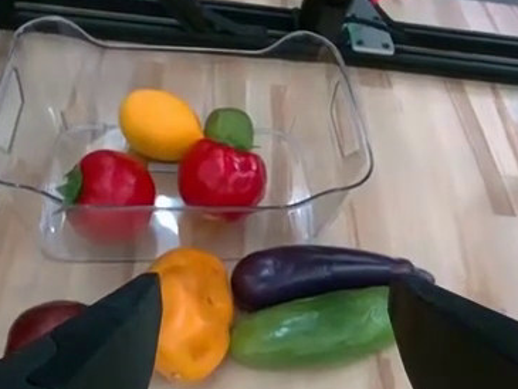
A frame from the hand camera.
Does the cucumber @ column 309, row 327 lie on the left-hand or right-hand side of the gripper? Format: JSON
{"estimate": "right"}
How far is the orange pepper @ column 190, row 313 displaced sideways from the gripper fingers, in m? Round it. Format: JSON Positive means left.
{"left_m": 0.04}
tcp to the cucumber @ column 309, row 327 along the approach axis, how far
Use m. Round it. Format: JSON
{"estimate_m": 0.17}
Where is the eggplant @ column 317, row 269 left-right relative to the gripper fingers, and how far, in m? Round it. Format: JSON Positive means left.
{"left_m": -0.04}
